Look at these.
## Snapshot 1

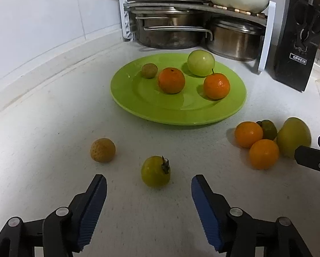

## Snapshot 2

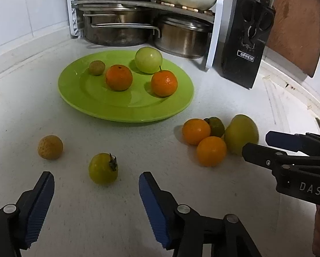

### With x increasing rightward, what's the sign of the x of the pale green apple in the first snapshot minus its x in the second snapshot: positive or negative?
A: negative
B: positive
B

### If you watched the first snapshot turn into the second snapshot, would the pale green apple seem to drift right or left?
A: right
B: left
B

